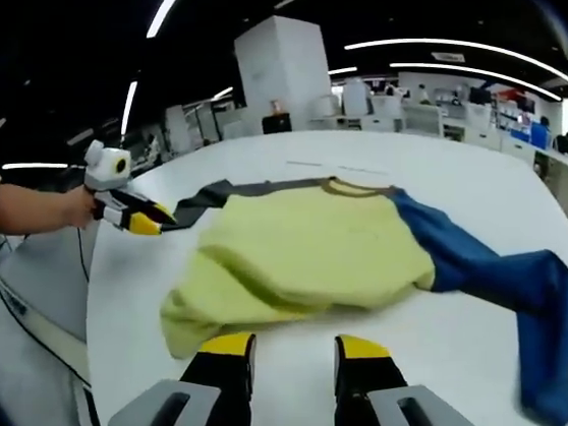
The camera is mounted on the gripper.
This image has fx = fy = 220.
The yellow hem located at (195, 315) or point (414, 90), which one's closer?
the yellow hem located at (195, 315)
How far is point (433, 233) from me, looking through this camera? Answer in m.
~0.191 meters
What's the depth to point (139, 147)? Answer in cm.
~469.9 centimeters
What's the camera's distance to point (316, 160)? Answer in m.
~0.559 meters
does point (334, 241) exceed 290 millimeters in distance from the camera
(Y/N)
N
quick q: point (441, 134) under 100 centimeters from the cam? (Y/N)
N
